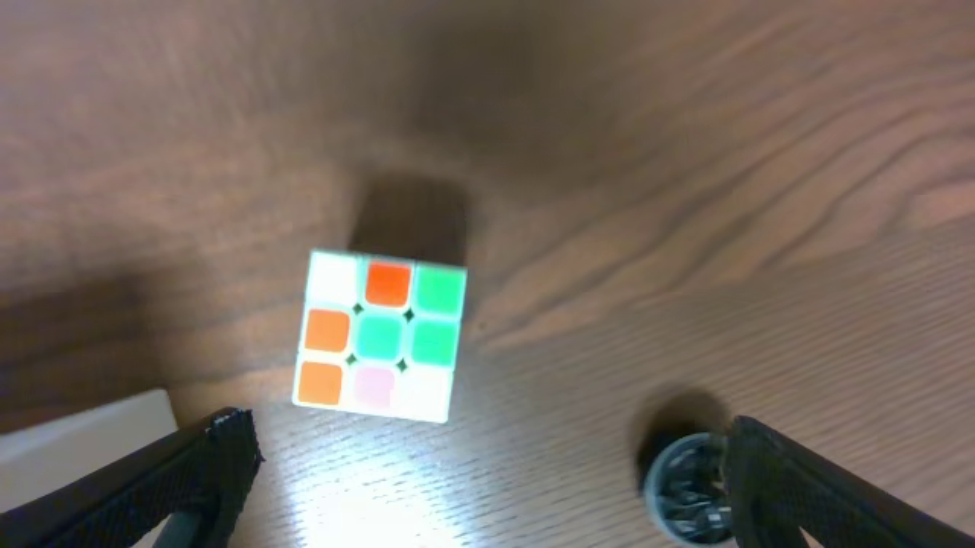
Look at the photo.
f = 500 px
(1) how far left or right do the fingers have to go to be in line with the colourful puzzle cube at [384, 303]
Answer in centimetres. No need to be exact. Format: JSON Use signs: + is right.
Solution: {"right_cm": -4}
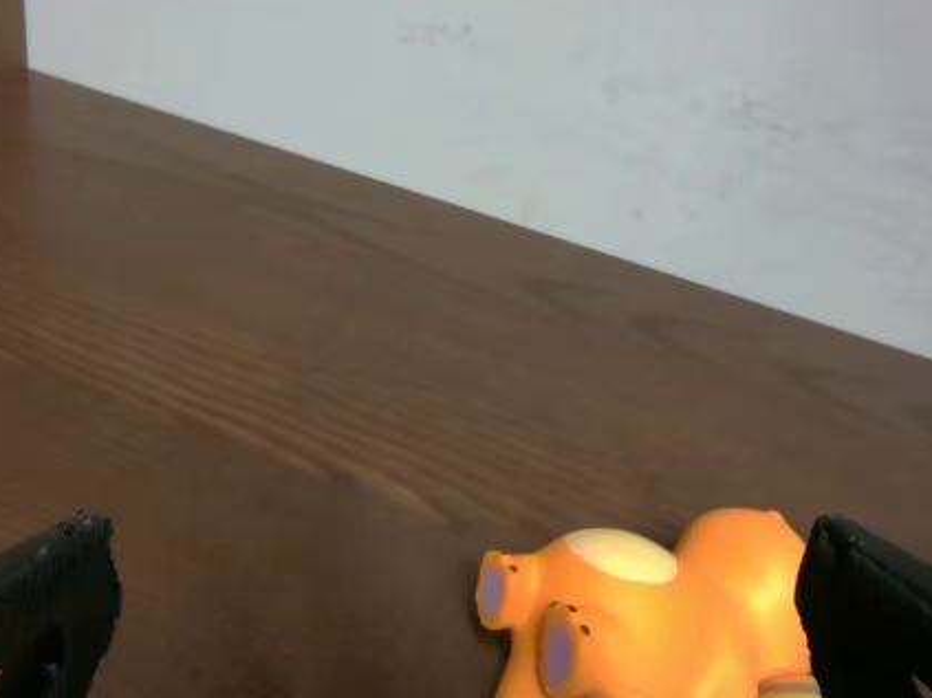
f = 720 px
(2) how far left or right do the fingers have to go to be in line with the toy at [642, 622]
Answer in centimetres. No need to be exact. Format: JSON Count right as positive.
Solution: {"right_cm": 6}
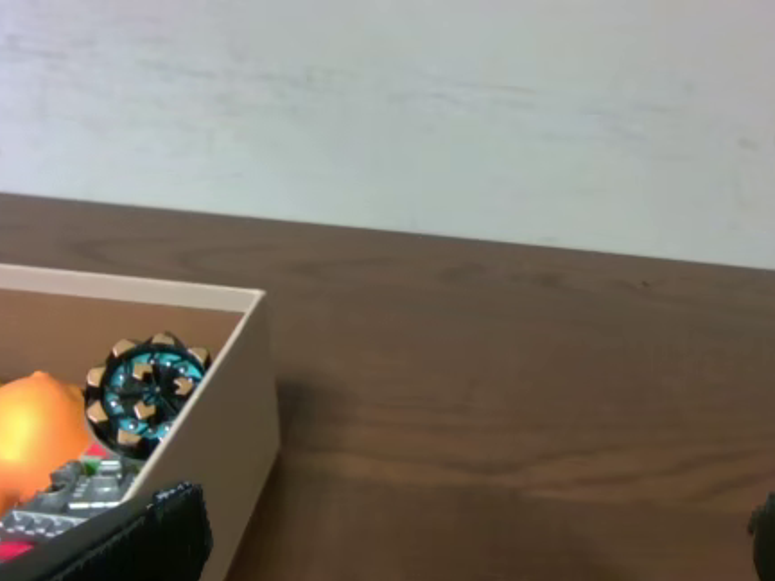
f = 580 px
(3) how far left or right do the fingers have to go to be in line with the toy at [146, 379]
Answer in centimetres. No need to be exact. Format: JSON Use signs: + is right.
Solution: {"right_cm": -13}
